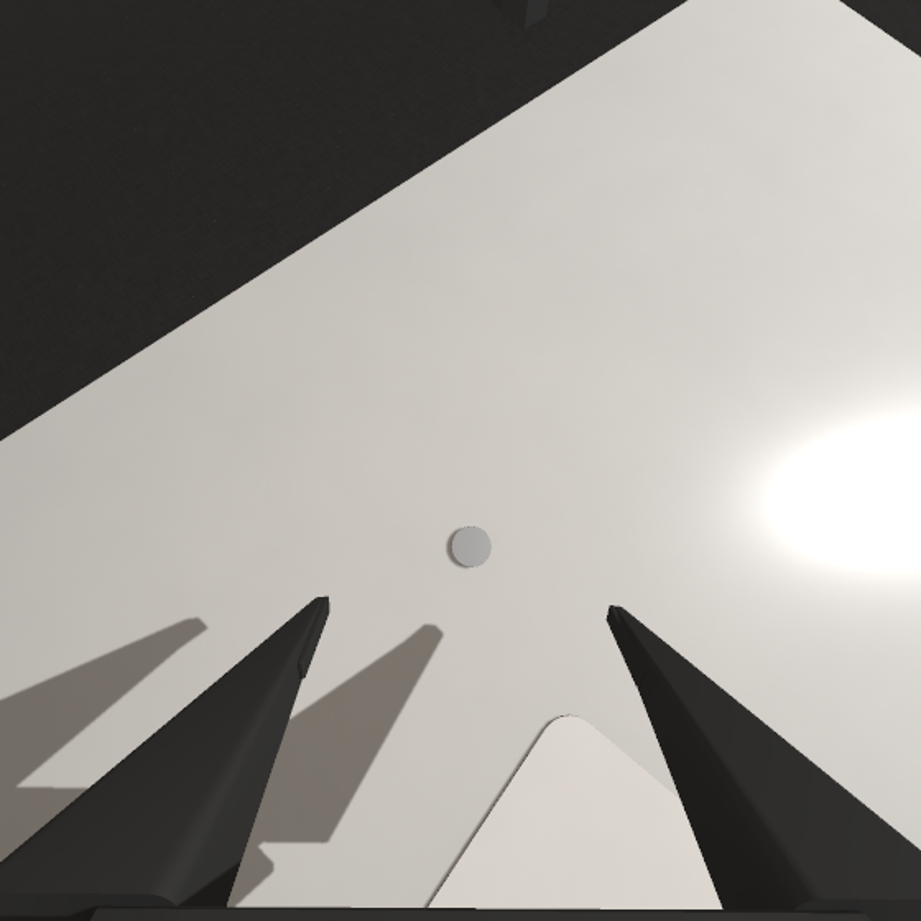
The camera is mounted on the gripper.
**Question:** How far are you from the coin? Measure from the fingertips. Answer in inches.
**Answer:** 2.1

**Question:** Is the surface at column 589, row 301 positioned to the left or right of the gripper in this frame?
**Answer:** right

**Question:** Along the gripper's pointing direction, how far is the fingertip plane from the surface at column 372, row 367, in inches?
**Answer:** 4.2

